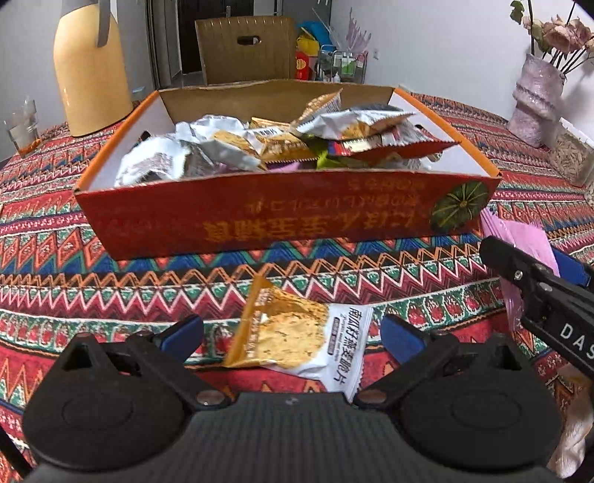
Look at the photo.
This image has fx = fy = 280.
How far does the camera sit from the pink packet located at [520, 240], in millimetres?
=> Approx. 126 millimetres
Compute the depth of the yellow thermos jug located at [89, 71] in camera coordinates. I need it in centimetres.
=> Approx. 29.6 centimetres
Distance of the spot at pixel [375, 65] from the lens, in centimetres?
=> Approx. 149.5 centimetres
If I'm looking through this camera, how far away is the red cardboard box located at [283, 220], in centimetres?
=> Approx. 18.3 centimetres
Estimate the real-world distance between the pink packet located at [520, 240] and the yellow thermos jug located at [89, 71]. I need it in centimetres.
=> Approx. 58.6 centimetres
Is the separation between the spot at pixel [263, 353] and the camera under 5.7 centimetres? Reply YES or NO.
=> NO
